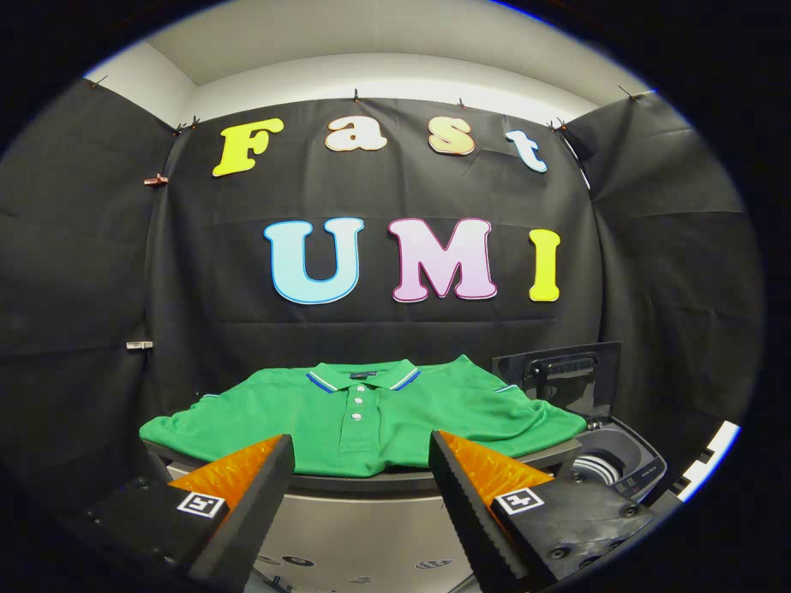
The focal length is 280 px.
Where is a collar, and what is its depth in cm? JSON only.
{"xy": [396, 374], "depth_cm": 38.3}
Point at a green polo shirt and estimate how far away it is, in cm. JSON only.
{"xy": [358, 412], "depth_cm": 27.7}
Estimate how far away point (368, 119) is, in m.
0.85
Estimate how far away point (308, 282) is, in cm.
88.8
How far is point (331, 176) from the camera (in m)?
0.87
